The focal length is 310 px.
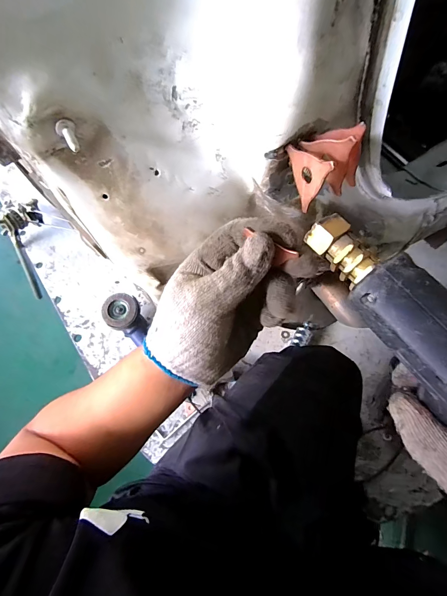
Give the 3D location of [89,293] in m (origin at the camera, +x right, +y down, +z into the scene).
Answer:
(-0.434, -0.015, 1.005)

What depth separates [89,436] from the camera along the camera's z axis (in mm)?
301

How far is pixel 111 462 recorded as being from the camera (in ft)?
1.151

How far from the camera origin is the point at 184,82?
226 millimetres

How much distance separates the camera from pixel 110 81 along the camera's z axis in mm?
218

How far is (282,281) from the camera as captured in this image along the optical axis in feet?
0.777

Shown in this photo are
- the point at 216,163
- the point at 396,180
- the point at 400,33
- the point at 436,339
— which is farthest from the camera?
the point at 396,180

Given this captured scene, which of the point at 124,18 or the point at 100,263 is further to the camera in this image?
the point at 100,263

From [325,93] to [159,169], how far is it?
0.442ft

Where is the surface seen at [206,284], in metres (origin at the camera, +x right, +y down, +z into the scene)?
(-0.012, -0.010, 0.230)

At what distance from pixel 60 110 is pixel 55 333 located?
5.717 feet

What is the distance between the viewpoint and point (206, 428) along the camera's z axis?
1.640 ft

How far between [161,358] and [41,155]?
0.563 ft

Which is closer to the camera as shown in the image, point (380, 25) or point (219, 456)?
point (380, 25)

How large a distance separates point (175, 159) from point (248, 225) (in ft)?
0.286

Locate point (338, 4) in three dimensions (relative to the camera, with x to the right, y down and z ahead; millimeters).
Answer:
(56, -143, 151)

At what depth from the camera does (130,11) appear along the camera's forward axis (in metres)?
0.198

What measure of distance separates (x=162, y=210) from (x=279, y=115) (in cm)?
12.5

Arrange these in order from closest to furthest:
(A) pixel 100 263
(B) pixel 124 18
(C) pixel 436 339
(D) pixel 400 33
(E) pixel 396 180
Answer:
(C) pixel 436 339 → (D) pixel 400 33 → (B) pixel 124 18 → (E) pixel 396 180 → (A) pixel 100 263

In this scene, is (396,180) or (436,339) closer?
(436,339)

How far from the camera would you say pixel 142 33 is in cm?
20.7

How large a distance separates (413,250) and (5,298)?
77.39 inches

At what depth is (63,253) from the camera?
102.8 cm
